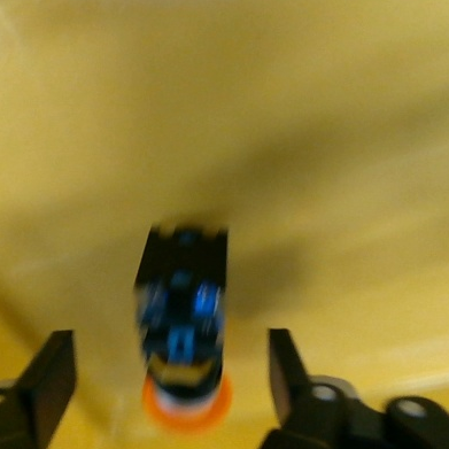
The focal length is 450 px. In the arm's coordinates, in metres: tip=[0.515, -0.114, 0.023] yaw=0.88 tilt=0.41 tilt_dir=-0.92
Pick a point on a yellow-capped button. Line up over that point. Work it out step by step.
Yellow-capped button: at (183, 331)
Going straight down, the gripper lands at: (170, 346)
Offset right in the image ≈ 0.006 m
Offset up in the image ≈ 0.016 m
Image right, in the arm's axes = (cos(yaw), sin(yaw)) = (cos(0.88), sin(0.88)) = (0.637, 0.771)
Image up, in the arm's axes = (-sin(yaw), cos(yaw)) = (-0.771, 0.637)
Move = offset right × image right + offset up × image up = 0.006 × (0.637, 0.771) + 0.016 × (-0.771, 0.637) = (-0.009, 0.015) m
Goal = tip + move = (0.515, -0.114) + (-0.009, 0.015) = (0.506, -0.099) m
Length of the move = √((-0.009)² + 0.015²) = 0.017 m
Lined up to begin with (within 0.02 m)? 0.017 < 0.02, so yes
